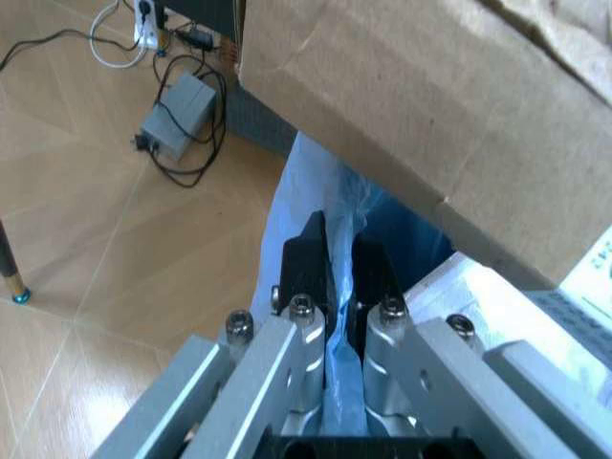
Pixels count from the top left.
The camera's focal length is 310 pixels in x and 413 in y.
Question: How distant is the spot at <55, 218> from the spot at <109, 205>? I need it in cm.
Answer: 12.8cm.

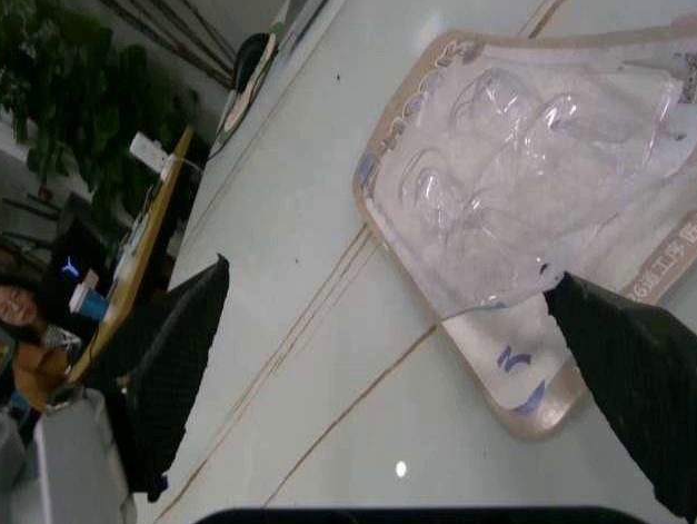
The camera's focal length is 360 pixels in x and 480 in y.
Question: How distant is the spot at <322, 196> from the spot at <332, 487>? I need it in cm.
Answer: 17.6cm.

